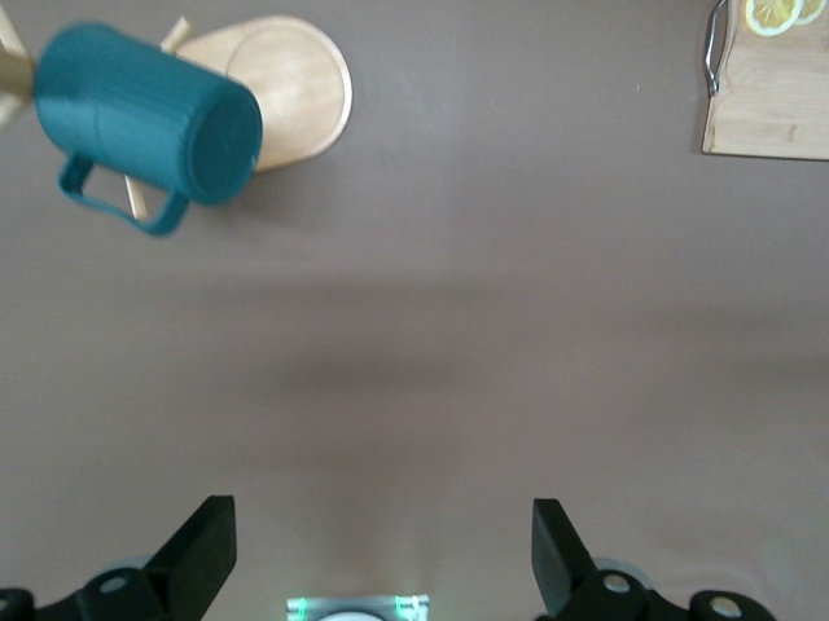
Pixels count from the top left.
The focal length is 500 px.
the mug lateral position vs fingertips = 15 centimetres left
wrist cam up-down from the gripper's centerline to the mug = 16 centimetres up
